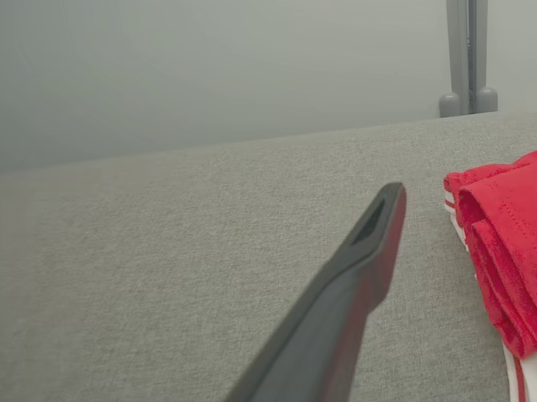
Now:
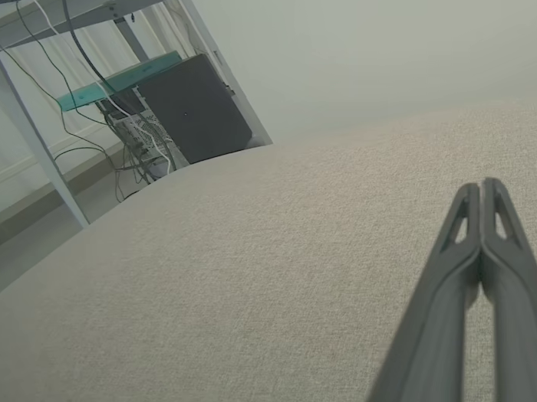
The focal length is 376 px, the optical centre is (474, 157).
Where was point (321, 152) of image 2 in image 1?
out of view
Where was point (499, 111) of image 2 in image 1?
[168, 204]
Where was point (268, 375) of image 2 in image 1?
out of view
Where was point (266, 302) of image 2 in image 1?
out of view
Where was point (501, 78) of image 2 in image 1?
[257, 83]
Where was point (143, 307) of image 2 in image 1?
out of view
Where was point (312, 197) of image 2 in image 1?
out of view
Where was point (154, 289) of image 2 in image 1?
out of view
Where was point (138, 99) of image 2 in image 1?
out of view
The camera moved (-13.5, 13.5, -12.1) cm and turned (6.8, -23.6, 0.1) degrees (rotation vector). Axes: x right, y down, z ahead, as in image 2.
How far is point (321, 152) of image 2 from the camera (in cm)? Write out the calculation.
Same point in image 1: out of view, so can't triangulate
Estimated depth ≈ 54.2 cm
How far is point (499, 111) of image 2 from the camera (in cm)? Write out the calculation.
Same point in image 1: (168, 204)
Lens distortion: small
With the camera's turn undone = (168, 204) rotated by (-6.8, 23.6, -0.1) degrees = (366, 237)
Shift in x = 366 − 499 = -133 px
Pixels from centre = 366 − 474 = -108 px
Depth = (focal length × move right − pixels from centre × move ahead) ÷ shift = (376 × (-13.5) − (-108) × (-12.1)) ÷ (-133) = (-5076 − 1306.8) ÷ (-133) = -6382.8 ÷ (-133) = 48.0 cm
